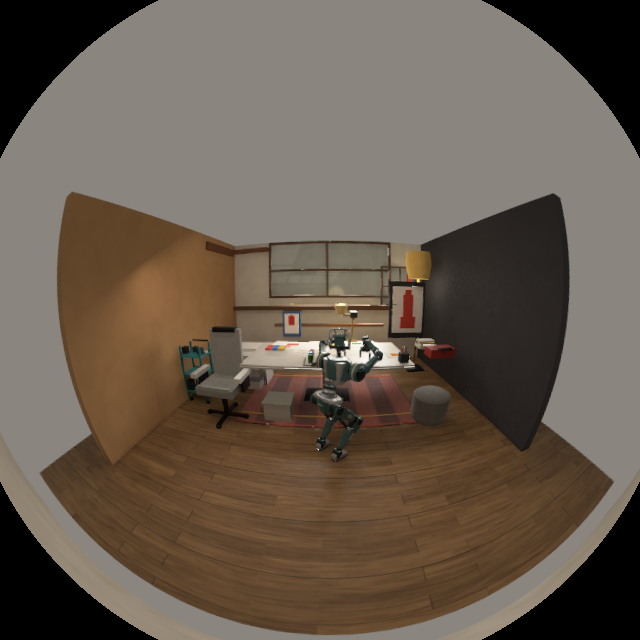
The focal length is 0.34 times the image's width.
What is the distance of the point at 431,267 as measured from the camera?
4.266 metres

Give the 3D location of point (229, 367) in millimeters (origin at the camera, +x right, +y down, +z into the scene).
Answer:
(-1277, 670, 2820)

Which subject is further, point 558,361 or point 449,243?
point 449,243

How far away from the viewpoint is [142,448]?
5.371 ft

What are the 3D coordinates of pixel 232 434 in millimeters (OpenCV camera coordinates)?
(-1094, 1431, 2289)

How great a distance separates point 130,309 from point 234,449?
2063 millimetres

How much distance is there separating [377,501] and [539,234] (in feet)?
10.158

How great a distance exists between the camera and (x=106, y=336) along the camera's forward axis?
1.503 meters

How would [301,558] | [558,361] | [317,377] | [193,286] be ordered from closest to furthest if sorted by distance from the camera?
[301,558] < [558,361] < [193,286] < [317,377]

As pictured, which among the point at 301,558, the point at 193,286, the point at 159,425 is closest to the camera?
the point at 301,558

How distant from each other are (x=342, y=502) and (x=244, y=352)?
9.213ft

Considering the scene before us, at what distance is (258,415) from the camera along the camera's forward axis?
2.748m

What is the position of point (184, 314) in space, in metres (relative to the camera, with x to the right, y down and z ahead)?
(-2.220, -0.090, 3.064)

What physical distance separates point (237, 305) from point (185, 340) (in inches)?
87.08

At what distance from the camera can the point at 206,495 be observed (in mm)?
1302

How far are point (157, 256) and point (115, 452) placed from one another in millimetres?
2576

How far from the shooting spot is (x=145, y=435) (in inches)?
73.72

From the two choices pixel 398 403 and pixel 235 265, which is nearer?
pixel 398 403

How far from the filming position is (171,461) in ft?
5.259

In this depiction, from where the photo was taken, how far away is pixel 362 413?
110.79 inches

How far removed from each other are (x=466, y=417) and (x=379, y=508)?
6.387 feet

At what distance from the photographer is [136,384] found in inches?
75.14

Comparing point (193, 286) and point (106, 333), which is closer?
point (106, 333)
